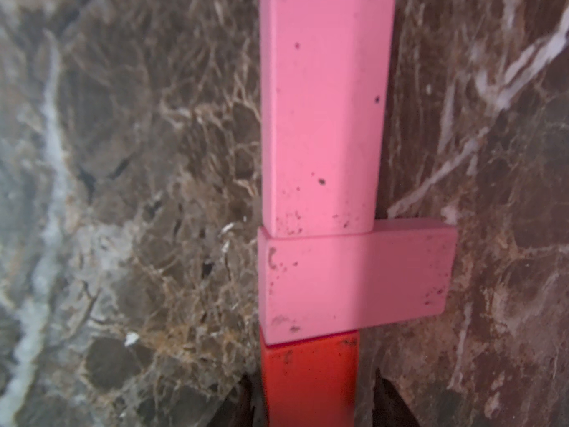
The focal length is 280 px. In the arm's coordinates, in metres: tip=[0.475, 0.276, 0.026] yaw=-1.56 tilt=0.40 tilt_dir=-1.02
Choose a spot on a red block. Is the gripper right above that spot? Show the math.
Red block: at (309, 399)
Spot straight below the gripper: (311, 392)
Offset right in the image ≈ -0.003 m
Offset up in the image ≈ 0.002 m
Image right, in the arm's axes = (cos(yaw), sin(yaw)) = (cos(-1.56), sin(-1.56)) = (0.011, -1.000)
Image up, in the arm's axes = (-sin(yaw), cos(yaw)) = (1.000, 0.011)
Move = offset right * image right + offset up * image up = -0.003 * (0.011, -1.000) + 0.002 * (1.000, 0.011) = (0.002, 0.003) m
Target = tip + move = (0.475, 0.276) + (0.002, 0.003) = (0.477, 0.279) m
Length of the move = sqrt(0.002^2 + 0.003^2) = 0.004 m
Lined up (within 0.02 m)? 0.004 < 0.02, so yes
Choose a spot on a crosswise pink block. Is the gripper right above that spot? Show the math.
Crosswise pink block: at (355, 278)
Spot straight below the gripper: (311, 392)
Offset right in the image ≈ 0.010 m
Offset up in the image ≈ 0.039 m
Image right, in the arm's axes = (cos(yaw), sin(yaw)) = (cos(-1.56), sin(-1.56)) = (0.011, -1.000)
Image up, in the arm's axes = (-sin(yaw), cos(yaw)) = (1.000, 0.011)
Move = offset right * image right + offset up * image up = 0.010 * (0.011, -1.000) + 0.039 * (1.000, 0.011) = (0.039, -0.010) m
Target = tip + move = (0.475, 0.276) + (0.039, -0.010) = (0.514, 0.266) m
Length of the move = sqrt(0.039^2 + (-0.010)^2) = 0.040 m
Lined up (within 0.02 m)? 0.040 >= 0.02, so no
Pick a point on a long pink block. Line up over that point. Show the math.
Long pink block: at (324, 104)
Spot straight below the gripper: (311, 392)
Offset right in the image ≈ 0.000 m
Offset up in the image ≈ 0.083 m
Image right, in the arm's axes = (cos(yaw), sin(yaw)) = (cos(-1.56), sin(-1.56)) = (0.011, -1.000)
Image up, in the arm's axes = (-sin(yaw), cos(yaw)) = (1.000, 0.011)
Move = offset right * image right + offset up * image up = 0.000 * (0.011, -1.000) + 0.083 * (1.000, 0.011) = (0.083, 0.001) m
Target = tip + move = (0.475, 0.276) + (0.083, 0.001) = (0.558, 0.277) m
Length of the move = sqrt(0.083^2 + 0.001^2) = 0.083 m
Lined up to begin with (within 0.02 m)? 0.083 >= 0.02, so no
